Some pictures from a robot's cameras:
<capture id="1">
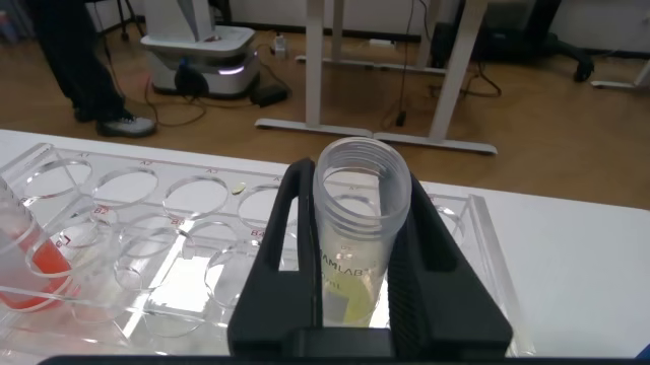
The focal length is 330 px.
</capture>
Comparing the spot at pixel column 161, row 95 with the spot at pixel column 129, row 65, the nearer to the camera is the spot at pixel column 161, row 95.
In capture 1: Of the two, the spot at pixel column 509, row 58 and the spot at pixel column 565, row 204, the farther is the spot at pixel column 509, row 58.
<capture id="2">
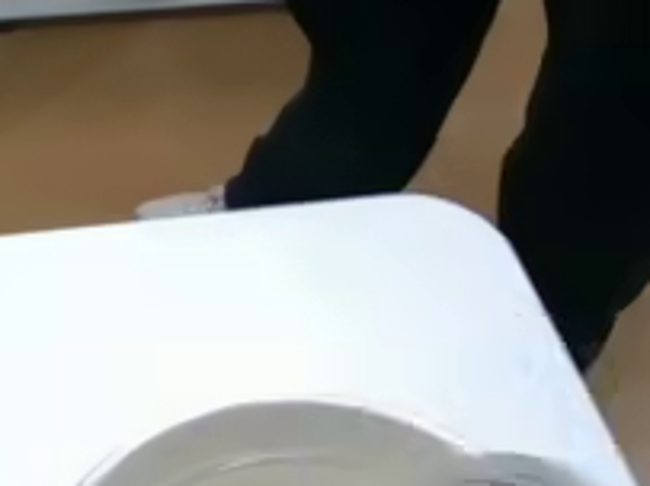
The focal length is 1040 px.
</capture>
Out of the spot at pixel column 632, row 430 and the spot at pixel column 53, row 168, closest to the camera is the spot at pixel column 632, row 430.
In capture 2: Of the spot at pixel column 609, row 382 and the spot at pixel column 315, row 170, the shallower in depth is the spot at pixel column 315, row 170.
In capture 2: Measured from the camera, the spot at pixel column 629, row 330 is 1.28 metres away.
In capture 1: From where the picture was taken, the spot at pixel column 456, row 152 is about 1.58 metres away.
